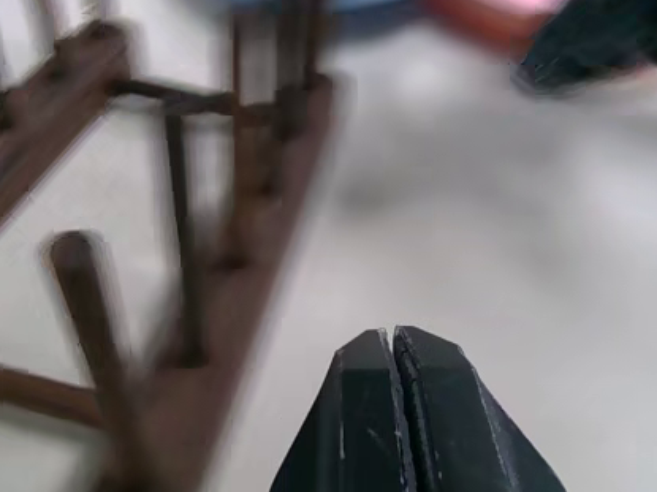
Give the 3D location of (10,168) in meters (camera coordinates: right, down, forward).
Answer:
(-0.117, -0.028, 0.232)

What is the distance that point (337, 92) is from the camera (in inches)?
12.23

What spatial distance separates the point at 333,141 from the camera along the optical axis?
0.958 feet

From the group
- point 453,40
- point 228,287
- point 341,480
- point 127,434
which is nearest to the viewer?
point 341,480

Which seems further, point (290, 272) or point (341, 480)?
point (290, 272)

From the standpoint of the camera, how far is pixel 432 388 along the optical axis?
7.3 centimetres

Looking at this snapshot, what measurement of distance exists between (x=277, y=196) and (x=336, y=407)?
0.553 ft

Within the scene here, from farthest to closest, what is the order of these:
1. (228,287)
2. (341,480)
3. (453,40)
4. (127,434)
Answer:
(453,40) > (228,287) > (127,434) > (341,480)

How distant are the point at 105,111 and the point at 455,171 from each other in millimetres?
160

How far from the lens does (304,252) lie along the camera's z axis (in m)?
0.240

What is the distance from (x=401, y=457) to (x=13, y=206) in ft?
0.700

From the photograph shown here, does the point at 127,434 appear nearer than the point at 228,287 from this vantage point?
Yes

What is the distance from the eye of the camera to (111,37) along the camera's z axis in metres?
0.290

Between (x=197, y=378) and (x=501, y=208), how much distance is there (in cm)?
15.9

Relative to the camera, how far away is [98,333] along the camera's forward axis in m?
0.110

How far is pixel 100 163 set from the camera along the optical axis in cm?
26.3

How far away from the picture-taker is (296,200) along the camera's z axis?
242 mm

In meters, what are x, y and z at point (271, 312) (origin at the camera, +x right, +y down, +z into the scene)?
(-0.020, 0.023, 0.217)

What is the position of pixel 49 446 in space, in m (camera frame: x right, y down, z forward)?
(-0.077, 0.056, 0.170)

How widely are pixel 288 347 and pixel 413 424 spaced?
14.0 centimetres

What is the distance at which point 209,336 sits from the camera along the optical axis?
18.3 centimetres

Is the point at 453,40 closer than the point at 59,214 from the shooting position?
No
